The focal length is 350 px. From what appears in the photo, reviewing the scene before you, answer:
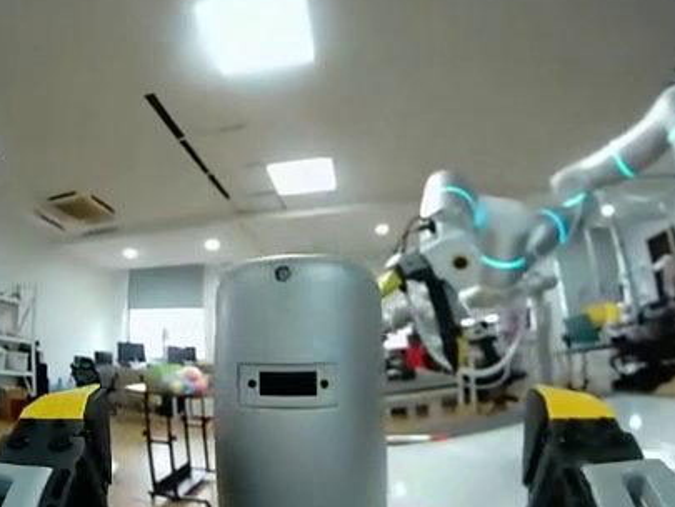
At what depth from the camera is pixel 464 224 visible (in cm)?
53.0

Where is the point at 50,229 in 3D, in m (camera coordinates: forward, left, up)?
(3.682, 3.933, 0.296)

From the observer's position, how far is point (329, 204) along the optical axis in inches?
159.36

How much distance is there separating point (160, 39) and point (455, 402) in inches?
193.21

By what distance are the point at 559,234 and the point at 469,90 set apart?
2176 mm

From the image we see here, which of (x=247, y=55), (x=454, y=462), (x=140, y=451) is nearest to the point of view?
(x=454, y=462)

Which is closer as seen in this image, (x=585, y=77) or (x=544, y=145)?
(x=585, y=77)

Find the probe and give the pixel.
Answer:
(302, 436)

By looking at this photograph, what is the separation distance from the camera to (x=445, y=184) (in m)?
0.606

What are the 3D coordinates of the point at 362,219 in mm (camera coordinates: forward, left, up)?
(4382, -312, 423)

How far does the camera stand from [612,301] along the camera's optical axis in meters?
3.841

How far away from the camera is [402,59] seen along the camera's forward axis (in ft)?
6.754

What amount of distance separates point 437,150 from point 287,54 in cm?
183.2

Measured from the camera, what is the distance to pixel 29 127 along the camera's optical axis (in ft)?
6.307

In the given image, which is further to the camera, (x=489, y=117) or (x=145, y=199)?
(x=145, y=199)

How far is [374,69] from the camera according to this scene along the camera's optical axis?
2.144m

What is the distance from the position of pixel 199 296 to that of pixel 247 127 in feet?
11.419

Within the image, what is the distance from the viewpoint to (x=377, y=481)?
0.258 ft
